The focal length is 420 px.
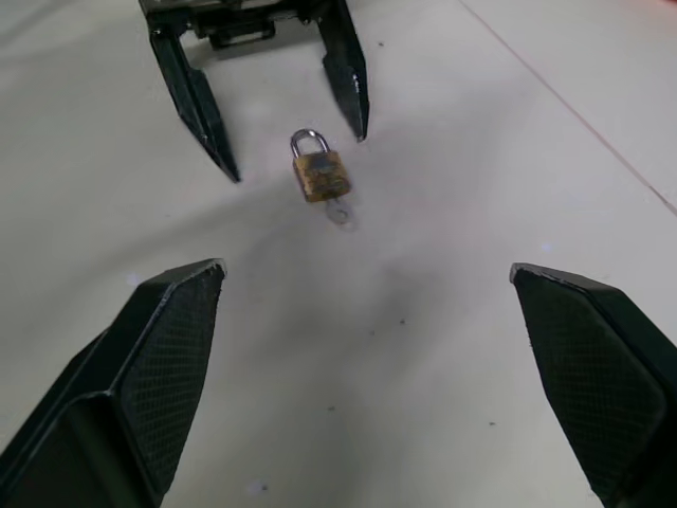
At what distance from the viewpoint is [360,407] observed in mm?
158

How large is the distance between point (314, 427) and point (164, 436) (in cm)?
8.9

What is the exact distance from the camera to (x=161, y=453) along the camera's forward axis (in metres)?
0.067

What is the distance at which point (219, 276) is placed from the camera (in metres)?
0.101

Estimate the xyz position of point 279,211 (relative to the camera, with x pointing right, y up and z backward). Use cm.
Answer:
(-2.6, 2.1, -20.8)

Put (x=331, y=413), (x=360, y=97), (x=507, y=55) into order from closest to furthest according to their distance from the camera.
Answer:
(x=331, y=413) < (x=360, y=97) < (x=507, y=55)

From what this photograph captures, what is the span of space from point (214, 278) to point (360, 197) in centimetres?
13.4

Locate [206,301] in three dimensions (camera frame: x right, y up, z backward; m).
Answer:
(-0.028, -0.010, -0.092)

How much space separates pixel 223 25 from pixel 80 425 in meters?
0.211

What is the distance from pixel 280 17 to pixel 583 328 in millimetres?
217

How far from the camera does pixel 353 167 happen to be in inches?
8.93

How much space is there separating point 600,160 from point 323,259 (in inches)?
8.22

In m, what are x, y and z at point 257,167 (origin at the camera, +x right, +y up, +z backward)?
(-0.039, 0.044, -0.216)

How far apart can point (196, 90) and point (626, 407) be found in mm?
192

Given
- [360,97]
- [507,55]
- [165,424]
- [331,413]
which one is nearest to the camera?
[165,424]

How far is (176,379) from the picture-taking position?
0.073 metres

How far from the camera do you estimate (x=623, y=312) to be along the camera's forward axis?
6.8 centimetres

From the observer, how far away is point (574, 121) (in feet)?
0.947

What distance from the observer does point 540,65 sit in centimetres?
31.0

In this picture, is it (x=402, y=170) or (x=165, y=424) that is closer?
(x=165, y=424)

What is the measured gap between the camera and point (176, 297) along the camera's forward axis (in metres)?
0.074

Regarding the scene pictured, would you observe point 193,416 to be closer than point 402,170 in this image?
Yes

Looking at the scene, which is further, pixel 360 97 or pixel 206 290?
pixel 360 97
